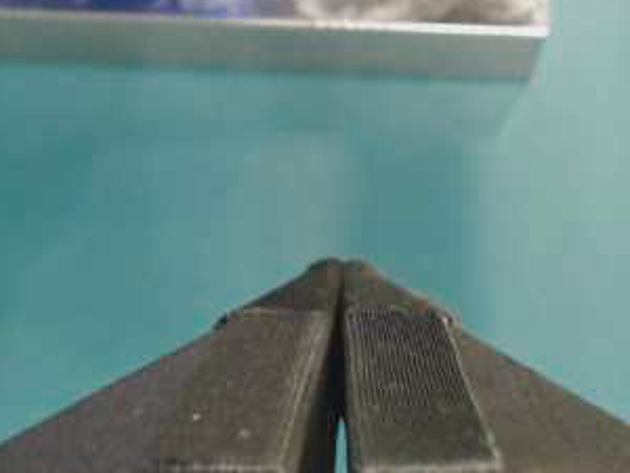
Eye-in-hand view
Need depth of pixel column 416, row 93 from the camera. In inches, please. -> 11.6 inches
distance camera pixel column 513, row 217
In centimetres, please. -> 28.3 centimetres
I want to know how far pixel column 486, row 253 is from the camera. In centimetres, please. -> 28.0 centimetres
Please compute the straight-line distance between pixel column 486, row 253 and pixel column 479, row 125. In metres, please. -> 0.030 metres
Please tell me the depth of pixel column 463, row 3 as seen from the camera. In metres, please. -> 0.281 metres
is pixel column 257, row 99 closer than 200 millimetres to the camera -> No
